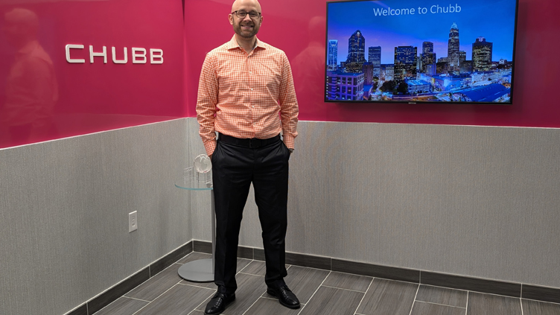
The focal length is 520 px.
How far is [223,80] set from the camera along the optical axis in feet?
9.69

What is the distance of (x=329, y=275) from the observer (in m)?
3.61

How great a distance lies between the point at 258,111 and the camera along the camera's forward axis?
295cm

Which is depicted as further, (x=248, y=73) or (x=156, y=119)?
(x=156, y=119)

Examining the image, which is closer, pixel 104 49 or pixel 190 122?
pixel 104 49

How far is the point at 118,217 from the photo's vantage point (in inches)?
127

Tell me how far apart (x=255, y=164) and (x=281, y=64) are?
24.3 inches

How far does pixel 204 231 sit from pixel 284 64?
5.18 feet

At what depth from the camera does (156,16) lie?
3.52m

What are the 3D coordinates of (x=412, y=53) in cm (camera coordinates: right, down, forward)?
(81, -63, 319)

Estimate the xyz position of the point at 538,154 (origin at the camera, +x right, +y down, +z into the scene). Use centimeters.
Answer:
(153, -2, 310)

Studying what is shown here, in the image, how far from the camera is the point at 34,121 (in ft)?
8.58

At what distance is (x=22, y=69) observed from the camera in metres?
2.52

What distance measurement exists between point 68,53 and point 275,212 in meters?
1.46

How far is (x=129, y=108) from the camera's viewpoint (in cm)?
330

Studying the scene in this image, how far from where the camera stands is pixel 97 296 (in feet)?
10.1

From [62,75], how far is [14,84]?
31cm

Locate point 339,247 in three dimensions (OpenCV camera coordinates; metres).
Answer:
(0.41, 0.63, 3.66)

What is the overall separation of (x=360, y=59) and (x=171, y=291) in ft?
6.26

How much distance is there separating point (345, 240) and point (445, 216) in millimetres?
702
